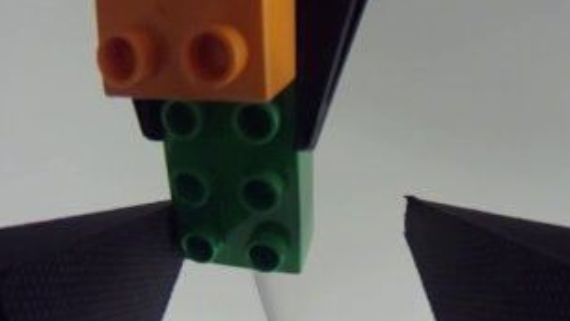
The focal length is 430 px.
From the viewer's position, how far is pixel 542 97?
22.28 inches

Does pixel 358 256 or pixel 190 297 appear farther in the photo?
pixel 358 256

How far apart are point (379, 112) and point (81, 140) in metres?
0.433

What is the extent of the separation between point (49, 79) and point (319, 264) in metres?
0.491

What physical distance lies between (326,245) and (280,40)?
0.607 metres

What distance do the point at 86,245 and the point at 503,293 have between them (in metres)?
0.076

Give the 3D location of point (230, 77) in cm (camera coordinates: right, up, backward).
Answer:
(-0.8, 1.2, -6.3)

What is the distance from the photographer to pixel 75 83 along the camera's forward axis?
0.320m

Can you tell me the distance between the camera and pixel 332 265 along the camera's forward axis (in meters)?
0.653

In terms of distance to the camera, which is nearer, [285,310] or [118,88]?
[118,88]

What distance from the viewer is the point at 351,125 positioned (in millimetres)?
628

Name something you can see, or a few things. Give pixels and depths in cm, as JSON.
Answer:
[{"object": "orange brick", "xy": [192, 0], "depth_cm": 6.0}, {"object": "green brick", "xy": [231, 180], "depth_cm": 9.2}]

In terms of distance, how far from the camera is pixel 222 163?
9.0 cm

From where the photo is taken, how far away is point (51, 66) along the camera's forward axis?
289 mm

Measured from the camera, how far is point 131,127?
404 mm

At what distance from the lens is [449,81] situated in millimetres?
593

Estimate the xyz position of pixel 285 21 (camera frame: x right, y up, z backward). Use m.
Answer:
(0.000, 0.024, -0.070)

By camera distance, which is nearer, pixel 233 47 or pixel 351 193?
pixel 233 47
